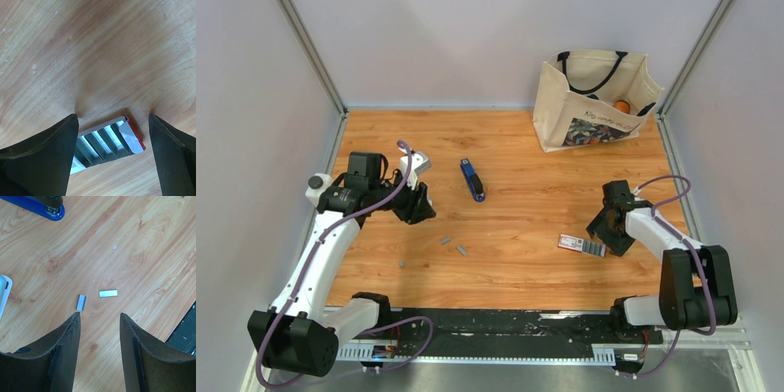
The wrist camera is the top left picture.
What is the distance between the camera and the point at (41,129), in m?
0.17 metres
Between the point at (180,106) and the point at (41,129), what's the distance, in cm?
13 centimetres
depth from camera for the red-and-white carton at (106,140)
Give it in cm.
16 centimetres
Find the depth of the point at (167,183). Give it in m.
0.10 metres
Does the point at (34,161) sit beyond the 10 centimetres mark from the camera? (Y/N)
N
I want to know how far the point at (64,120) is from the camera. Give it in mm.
125 millimetres
